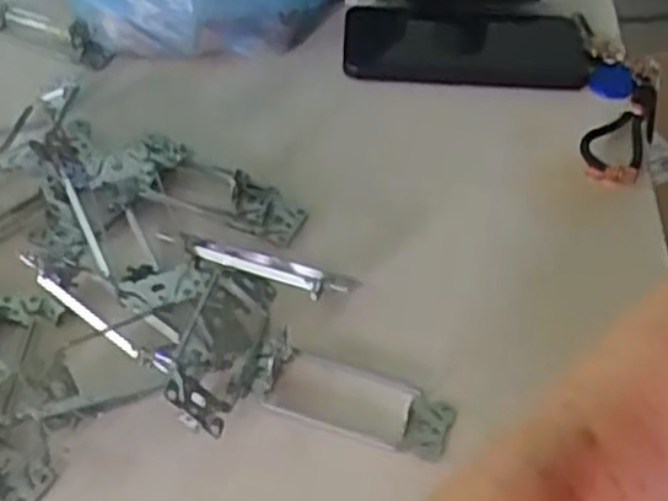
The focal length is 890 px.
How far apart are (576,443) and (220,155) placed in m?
0.296

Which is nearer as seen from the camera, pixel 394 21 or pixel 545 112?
pixel 545 112

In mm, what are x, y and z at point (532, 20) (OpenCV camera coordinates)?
(145, -169, 643)

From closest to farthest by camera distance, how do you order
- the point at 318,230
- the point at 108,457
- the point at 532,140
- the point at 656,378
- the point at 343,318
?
1. the point at 656,378
2. the point at 108,457
3. the point at 343,318
4. the point at 318,230
5. the point at 532,140

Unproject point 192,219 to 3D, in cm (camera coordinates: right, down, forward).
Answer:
(-7.8, -1.7, 49.8)

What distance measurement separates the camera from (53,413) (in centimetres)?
39.4

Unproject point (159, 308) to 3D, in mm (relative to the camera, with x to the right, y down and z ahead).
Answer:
(-85, 28, 439)

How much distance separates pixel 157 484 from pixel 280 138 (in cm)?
22.5

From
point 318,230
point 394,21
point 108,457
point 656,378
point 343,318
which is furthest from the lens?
point 394,21

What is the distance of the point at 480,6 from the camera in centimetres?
64.6

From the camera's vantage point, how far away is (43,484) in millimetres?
396

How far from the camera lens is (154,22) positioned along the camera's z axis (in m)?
0.578

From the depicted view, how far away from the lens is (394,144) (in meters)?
0.564

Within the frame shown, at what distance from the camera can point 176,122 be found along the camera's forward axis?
528 millimetres

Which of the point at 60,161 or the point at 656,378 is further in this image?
the point at 60,161

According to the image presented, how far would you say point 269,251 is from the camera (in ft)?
1.599

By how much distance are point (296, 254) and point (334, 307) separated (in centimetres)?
4.8

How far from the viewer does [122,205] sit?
496 mm

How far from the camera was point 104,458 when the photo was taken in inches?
15.92

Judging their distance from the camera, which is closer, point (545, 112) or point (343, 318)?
point (343, 318)

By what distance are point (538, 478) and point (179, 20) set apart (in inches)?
15.57

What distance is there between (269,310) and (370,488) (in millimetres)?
111

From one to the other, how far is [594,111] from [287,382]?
279mm
